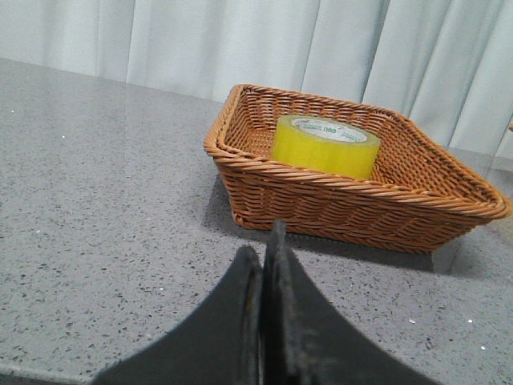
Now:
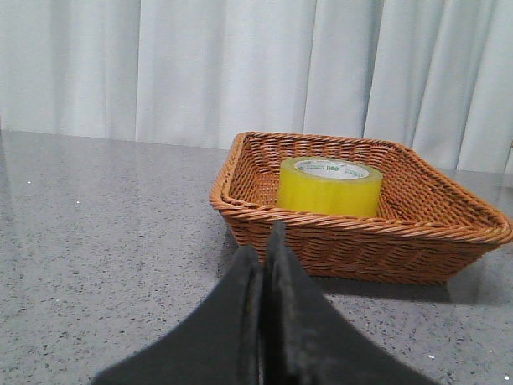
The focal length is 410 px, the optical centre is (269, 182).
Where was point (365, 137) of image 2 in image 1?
[365, 102]
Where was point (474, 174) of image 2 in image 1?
[466, 153]
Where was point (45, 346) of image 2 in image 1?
[23, 276]
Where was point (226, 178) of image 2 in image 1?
[222, 126]
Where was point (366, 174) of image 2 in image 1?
[364, 138]
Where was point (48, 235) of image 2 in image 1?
[30, 166]
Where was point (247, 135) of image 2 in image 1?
[245, 88]
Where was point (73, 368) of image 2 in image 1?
[51, 300]
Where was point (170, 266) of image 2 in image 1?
[157, 210]
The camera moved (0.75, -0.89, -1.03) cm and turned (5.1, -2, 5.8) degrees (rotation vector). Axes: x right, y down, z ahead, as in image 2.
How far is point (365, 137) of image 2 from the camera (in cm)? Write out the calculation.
In image 1: (365, 102)
Lens distortion: small
With the camera's turn undone = (365, 102) rotated by (-5.1, 2, -5.8) degrees = (372, 129)
Parallax in y = 129 - 137 = -8 px, too small to triangulate
Depth: about 78.0 cm
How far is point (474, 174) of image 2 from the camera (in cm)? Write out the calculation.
In image 1: (466, 153)
Lens distortion: small
With the camera's turn undone = (466, 153) rotated by (-5.1, 2, -5.8) degrees = (481, 169)
Parallax in x = 481 - 474 = 7 px, too small to triangulate
Depth: about 77.0 cm
